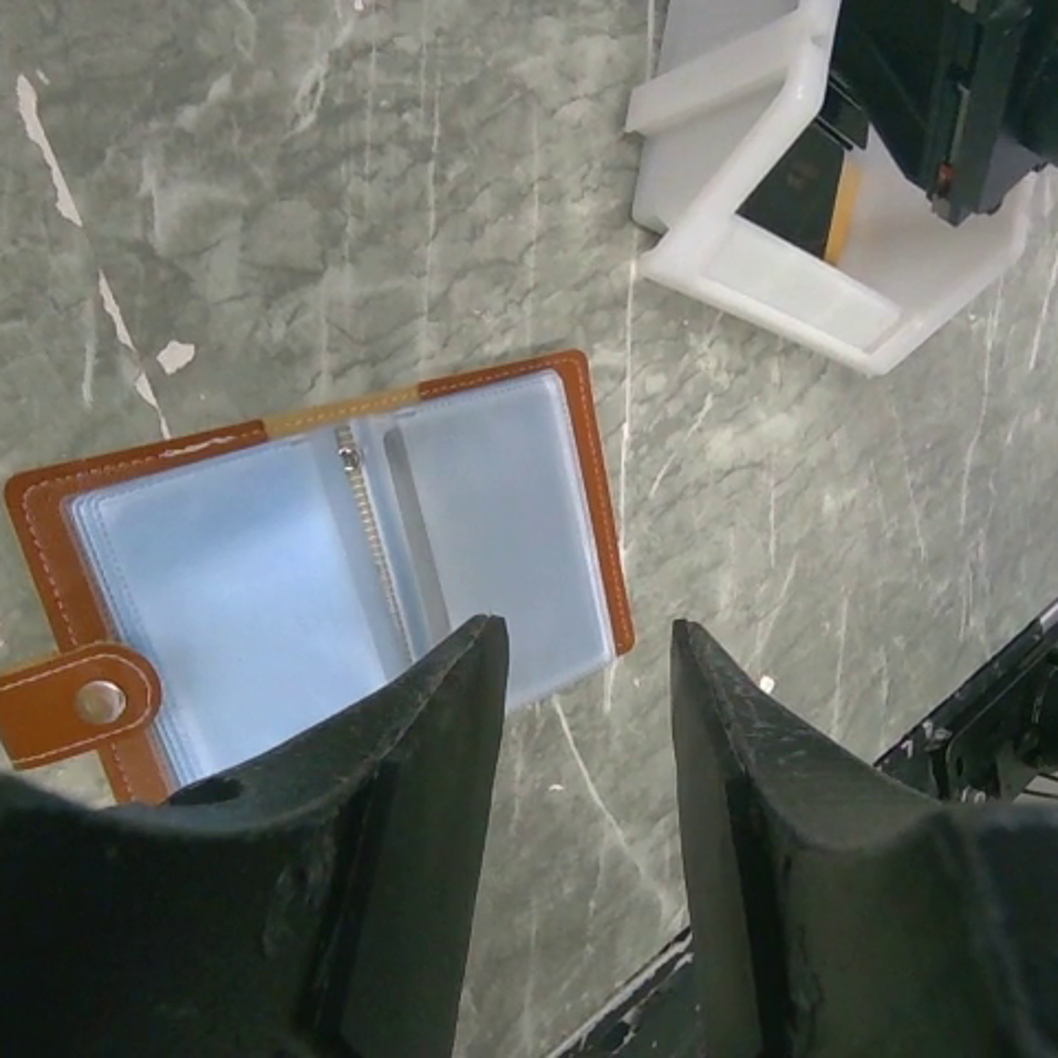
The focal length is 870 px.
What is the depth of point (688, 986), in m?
0.34
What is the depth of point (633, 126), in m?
0.27
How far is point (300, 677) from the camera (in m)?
0.22
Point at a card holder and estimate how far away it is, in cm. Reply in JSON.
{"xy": [283, 571], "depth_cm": 21.8}
